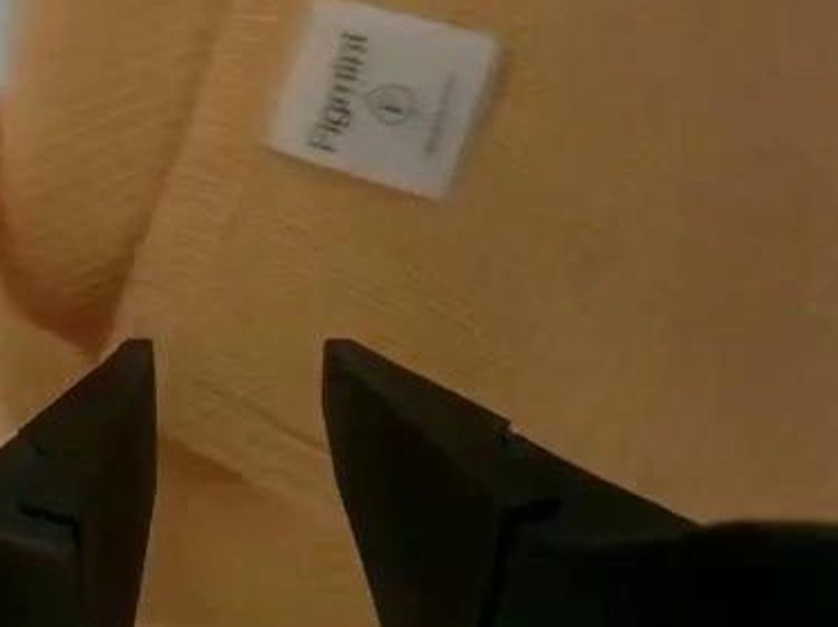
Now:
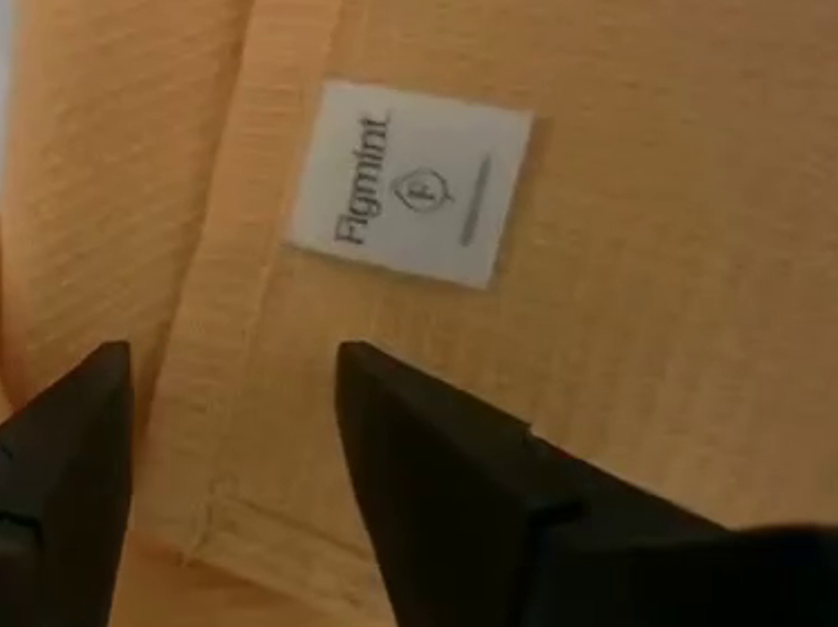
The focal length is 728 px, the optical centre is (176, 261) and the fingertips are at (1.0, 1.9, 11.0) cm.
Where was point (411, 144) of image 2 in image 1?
[385, 60]
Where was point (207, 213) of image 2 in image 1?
[193, 116]
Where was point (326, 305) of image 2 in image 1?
[293, 205]
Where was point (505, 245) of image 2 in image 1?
[462, 160]
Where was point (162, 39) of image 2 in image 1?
out of view
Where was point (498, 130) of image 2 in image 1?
[464, 53]
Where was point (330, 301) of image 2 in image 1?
[298, 202]
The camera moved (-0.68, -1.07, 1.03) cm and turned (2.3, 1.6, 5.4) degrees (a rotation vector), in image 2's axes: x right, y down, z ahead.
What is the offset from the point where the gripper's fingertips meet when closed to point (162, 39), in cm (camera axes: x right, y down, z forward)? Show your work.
Same point in image 1: out of view, so can't triangulate
Estimated depth ≈ 11.5 cm
Right of the camera = (x - centre x) * depth / focal length = (162 - 176) * 11.5 / 728 = -0.2 cm
Down from the camera = (y - centre y) * depth / focal length = (39 - 261) * 11.5 / 728 = -3.5 cm
From the fingertips = (right, down, depth) - fingertips = (-0.2, -3.5, 11.5) - (1.0, 1.9, 11.0) = (-1.2, -5.4, 0.5) cm
If I closed now, would that point be between the fingertips? no
